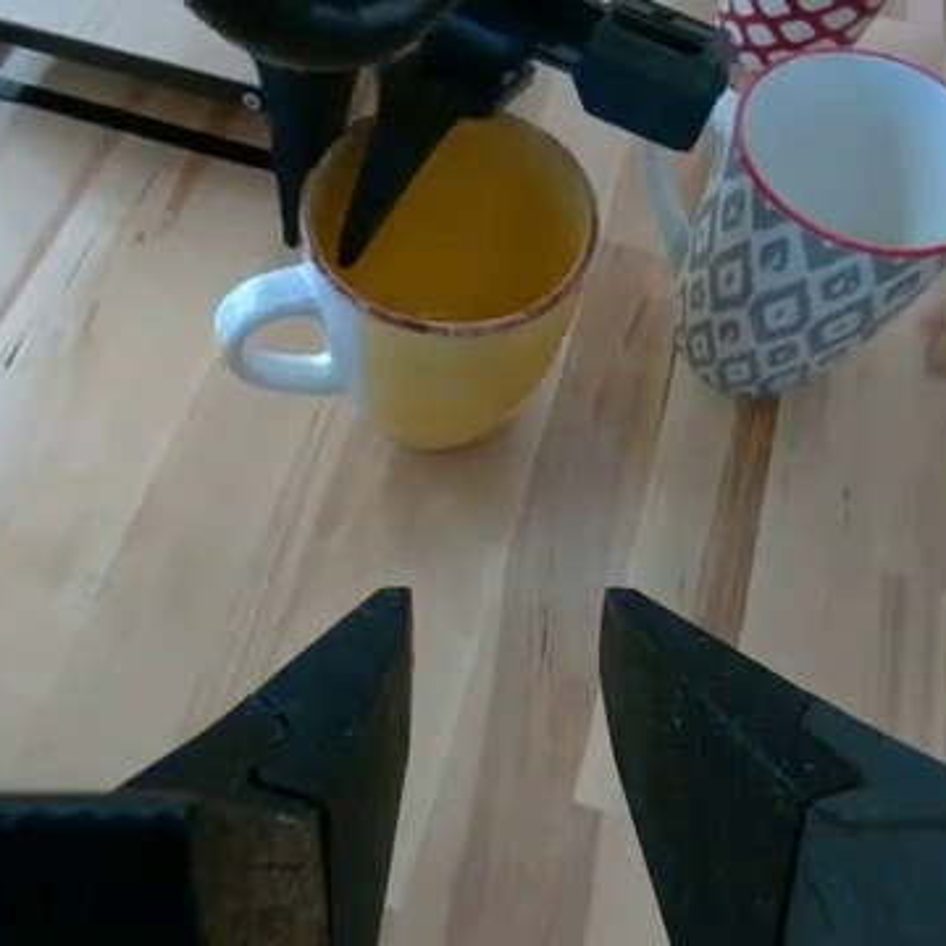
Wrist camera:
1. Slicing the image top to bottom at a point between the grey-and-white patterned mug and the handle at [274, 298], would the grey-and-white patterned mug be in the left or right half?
right
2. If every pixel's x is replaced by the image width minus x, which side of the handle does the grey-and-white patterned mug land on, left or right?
left
